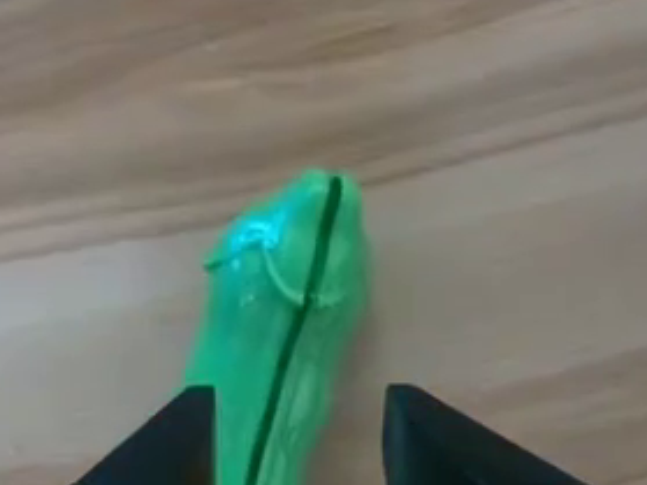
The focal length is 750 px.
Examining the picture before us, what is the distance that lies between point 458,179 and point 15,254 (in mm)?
102

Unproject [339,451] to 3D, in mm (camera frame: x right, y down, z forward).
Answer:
(4, 49, 174)

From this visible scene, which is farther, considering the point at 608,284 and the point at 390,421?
the point at 608,284

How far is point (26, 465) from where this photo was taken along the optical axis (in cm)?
17.8

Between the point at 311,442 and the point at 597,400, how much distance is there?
0.208ft

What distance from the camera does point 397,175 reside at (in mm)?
164

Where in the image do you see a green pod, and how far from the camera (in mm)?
(281, 379), 150 mm

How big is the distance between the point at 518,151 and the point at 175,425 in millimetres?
103

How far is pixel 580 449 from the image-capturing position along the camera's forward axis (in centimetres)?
17.2

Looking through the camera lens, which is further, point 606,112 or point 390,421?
point 606,112

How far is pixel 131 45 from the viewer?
0.532ft

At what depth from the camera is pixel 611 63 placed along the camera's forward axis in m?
0.160

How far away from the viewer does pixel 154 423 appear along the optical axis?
8.8 cm

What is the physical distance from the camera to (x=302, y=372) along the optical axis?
0.152m

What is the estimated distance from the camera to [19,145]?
0.545ft

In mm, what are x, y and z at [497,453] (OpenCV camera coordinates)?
(19, 23, 83)

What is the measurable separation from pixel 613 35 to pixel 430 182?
0.045 m
